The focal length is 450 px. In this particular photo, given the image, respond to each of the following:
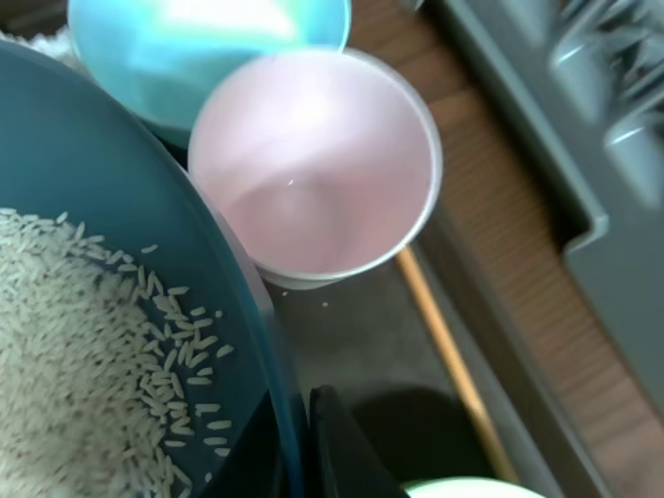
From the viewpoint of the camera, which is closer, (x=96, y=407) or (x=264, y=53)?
(x=96, y=407)

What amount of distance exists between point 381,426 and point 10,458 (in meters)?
0.139

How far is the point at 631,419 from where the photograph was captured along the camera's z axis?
8.48 inches

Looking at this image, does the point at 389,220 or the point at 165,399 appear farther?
the point at 389,220

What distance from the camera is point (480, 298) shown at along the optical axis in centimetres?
21.9

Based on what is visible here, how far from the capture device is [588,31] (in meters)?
0.178

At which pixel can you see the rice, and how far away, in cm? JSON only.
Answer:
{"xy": [3, 361], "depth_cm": 12.5}

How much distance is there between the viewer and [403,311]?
0.213 m

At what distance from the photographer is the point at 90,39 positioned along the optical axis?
180 mm

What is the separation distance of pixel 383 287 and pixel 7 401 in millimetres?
152

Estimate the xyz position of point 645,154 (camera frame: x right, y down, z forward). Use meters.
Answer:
(0.117, -0.036, 0.177)

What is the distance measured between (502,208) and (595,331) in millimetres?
72

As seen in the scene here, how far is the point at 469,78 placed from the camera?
0.248 m

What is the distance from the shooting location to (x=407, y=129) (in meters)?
0.147

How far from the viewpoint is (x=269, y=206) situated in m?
0.208

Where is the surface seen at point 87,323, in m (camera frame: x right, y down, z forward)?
(-0.072, 0.022, 0.127)

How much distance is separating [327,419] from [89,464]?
0.088 meters

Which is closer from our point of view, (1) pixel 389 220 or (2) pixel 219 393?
(2) pixel 219 393
